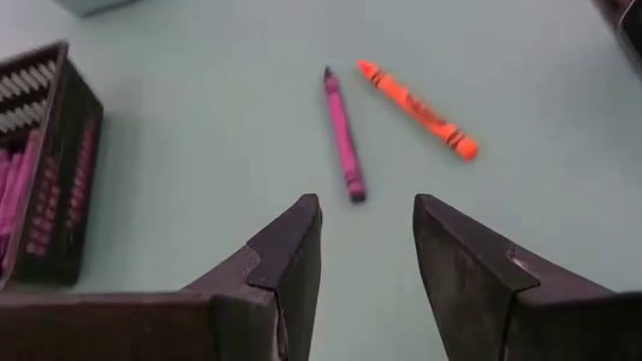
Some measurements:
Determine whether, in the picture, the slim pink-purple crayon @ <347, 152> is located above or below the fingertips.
Above

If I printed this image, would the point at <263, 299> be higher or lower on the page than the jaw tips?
Lower

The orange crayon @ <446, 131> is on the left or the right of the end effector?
Right

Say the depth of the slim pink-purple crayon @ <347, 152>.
Approximately 22.0 cm

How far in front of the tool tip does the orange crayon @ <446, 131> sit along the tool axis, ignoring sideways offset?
Approximately 10.5 cm

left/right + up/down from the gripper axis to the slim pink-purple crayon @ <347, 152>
Left: 0.1 cm and down: 2.3 cm

